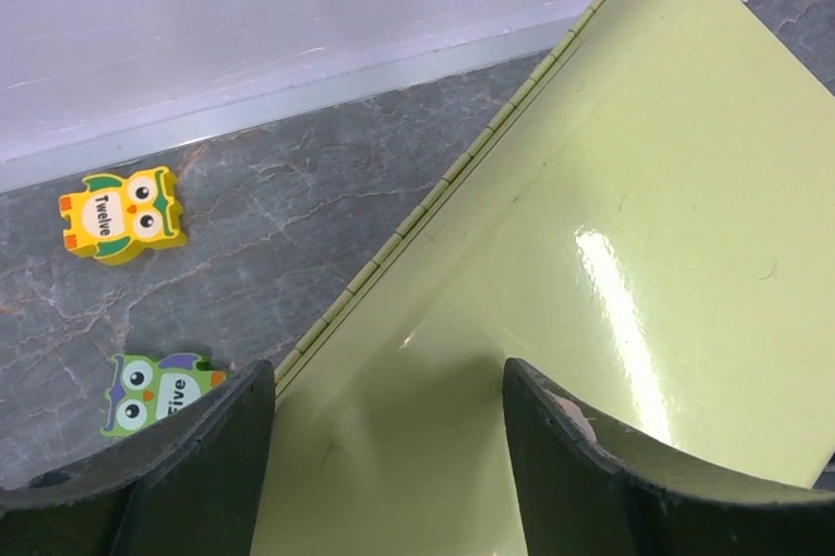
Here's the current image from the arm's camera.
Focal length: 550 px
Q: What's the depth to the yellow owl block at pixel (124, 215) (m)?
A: 0.336 m
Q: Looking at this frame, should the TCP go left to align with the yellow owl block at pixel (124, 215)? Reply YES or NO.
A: YES
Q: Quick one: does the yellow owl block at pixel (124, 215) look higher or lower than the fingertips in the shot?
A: higher
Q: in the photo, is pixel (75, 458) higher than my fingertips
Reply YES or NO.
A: NO
